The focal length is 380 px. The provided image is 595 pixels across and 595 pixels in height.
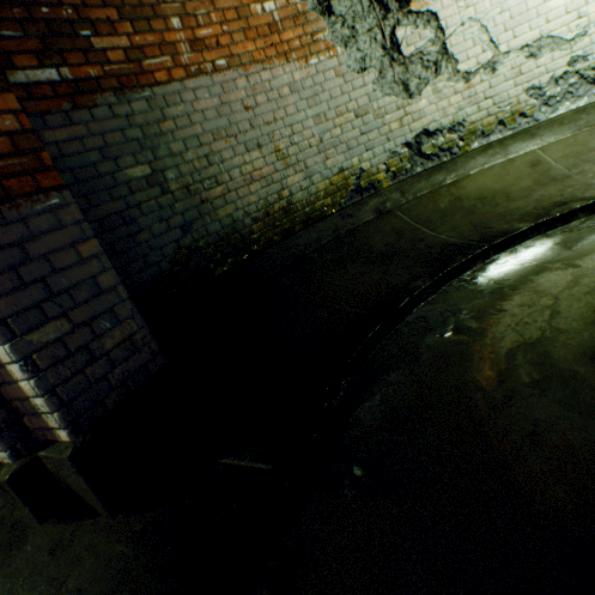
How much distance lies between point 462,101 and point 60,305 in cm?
459

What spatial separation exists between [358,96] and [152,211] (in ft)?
8.74

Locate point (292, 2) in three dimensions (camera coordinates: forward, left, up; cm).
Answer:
(385, 5, 291)

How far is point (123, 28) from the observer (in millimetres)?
3020

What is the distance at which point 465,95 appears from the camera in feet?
14.5

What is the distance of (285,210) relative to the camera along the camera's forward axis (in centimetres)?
408

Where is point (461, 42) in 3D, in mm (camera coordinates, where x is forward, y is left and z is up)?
(4250, -1771, 2761)

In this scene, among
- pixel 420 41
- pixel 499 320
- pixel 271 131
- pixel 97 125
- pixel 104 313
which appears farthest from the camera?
pixel 420 41

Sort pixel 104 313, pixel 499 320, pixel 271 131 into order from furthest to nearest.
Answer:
pixel 271 131
pixel 499 320
pixel 104 313

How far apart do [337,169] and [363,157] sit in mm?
367

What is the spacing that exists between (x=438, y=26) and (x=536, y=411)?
4253mm

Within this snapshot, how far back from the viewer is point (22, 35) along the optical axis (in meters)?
2.50

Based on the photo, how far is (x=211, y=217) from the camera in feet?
11.6

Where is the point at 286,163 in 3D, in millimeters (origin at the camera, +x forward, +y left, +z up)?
(4052, 119, 1406)

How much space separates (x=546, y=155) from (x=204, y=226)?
374cm

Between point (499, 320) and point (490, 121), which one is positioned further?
point (490, 121)

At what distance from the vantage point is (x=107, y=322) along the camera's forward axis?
202 cm

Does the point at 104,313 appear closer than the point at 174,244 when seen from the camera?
Yes

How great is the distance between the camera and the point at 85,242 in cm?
200

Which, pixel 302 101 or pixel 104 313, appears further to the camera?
pixel 302 101

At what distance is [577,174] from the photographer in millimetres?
3888

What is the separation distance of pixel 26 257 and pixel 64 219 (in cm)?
28

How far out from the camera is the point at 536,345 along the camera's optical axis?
2062 mm
